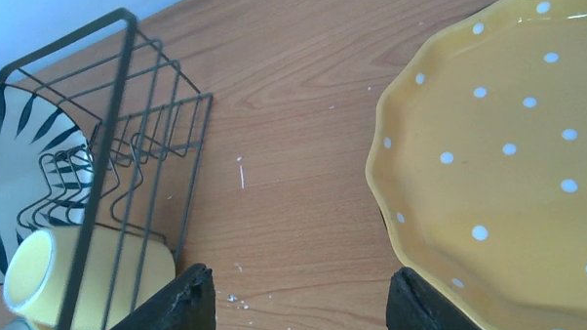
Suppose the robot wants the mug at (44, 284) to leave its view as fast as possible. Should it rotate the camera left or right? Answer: right
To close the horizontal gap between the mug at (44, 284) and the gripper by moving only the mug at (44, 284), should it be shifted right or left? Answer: right
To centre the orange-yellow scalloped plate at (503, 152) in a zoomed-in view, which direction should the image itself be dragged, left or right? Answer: left
